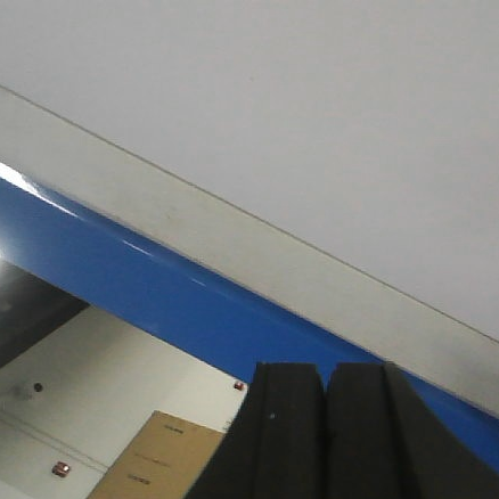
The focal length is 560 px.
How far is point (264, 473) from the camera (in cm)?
8.1
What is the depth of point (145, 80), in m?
0.203
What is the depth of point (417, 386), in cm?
21.3
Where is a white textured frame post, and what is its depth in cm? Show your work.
Location: (3, 125)
Edge pixels: (310, 319), (340, 261)
Size in pixels = √((340 - 310)² + (319 - 261)²) = 65 px
Physical size ≈ 2.6 cm
Distance from the camera = focal length × physical size / size in pixels = 560 × 2.6 / 65 = 22.4 cm
